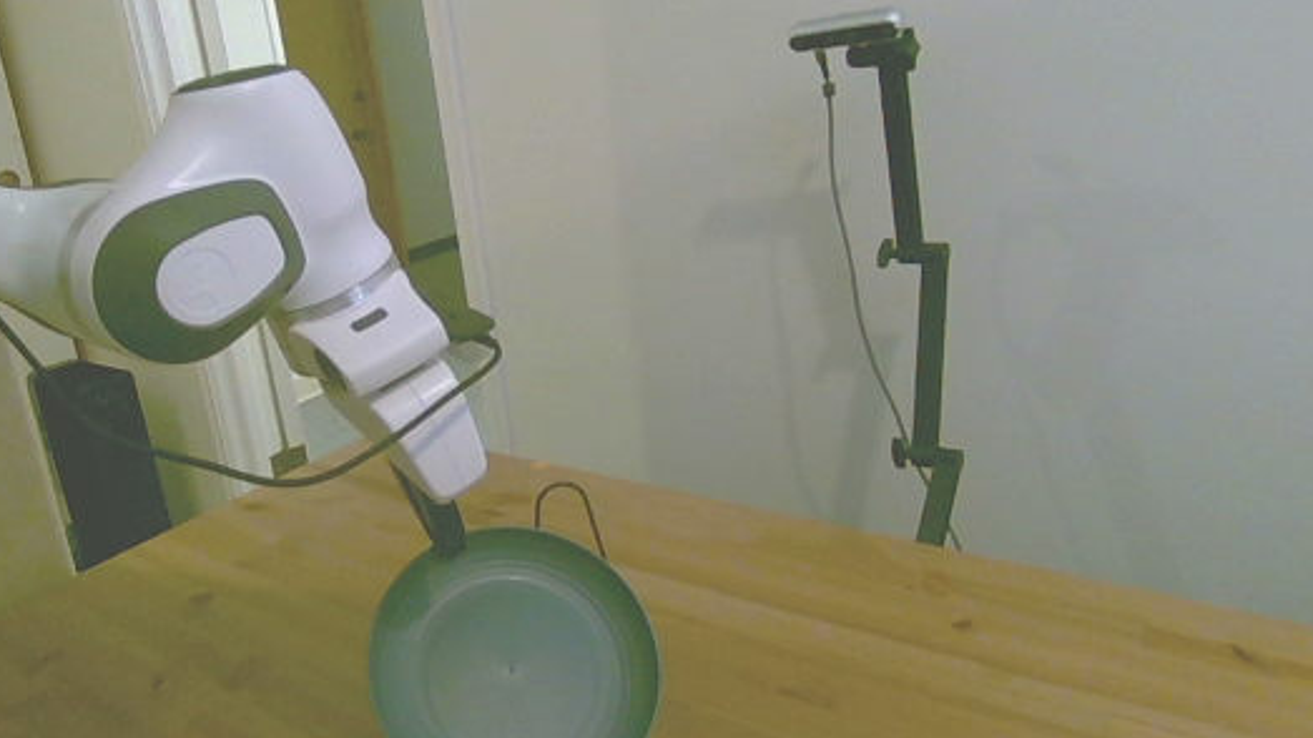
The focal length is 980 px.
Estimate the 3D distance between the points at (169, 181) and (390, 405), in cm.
16.4
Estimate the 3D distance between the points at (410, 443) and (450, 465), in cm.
2.9
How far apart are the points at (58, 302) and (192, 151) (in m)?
0.111
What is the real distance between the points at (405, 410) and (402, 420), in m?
0.006
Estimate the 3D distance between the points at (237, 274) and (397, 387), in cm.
10.8
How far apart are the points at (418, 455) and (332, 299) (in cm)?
10.1
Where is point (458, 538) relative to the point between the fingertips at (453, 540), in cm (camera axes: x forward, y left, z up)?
-0.9, -0.4, 0.4
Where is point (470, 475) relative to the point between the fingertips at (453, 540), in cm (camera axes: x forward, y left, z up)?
-12.5, -2.0, 6.6
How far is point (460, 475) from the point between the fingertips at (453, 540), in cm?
14.6
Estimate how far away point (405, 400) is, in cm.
54.1
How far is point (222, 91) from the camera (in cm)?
51.2
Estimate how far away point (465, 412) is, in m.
0.554
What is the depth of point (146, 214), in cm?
47.7
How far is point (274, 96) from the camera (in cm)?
52.2
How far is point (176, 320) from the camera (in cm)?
48.3
